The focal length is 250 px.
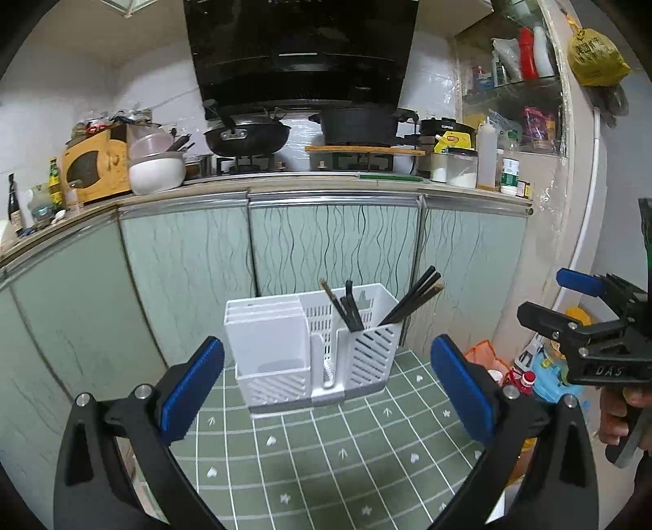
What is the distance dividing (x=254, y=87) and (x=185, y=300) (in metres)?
0.898

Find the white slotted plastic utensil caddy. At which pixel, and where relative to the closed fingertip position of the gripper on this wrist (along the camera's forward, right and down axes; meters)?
(314, 347), offset (0.189, -0.015, 0.067)

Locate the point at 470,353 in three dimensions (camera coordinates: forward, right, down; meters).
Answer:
(0.716, 0.492, 0.283)

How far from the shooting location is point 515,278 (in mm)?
722

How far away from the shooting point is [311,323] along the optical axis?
0.389 metres

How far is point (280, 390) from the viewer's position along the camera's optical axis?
330mm

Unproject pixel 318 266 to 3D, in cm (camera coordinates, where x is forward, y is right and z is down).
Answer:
(67.6, -2.0, -0.9)

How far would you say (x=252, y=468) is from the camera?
0.263m

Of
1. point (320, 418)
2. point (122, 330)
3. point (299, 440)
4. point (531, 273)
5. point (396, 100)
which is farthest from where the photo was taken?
point (396, 100)

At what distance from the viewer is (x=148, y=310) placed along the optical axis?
0.711 metres

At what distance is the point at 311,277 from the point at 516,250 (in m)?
0.695

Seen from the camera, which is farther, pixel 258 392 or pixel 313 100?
pixel 313 100

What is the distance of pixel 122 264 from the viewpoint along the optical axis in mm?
612

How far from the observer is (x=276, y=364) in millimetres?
326

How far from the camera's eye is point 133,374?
1.993 feet

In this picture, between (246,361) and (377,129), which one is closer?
(246,361)

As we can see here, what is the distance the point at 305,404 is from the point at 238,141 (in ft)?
2.463

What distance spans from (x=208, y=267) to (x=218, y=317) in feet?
0.570
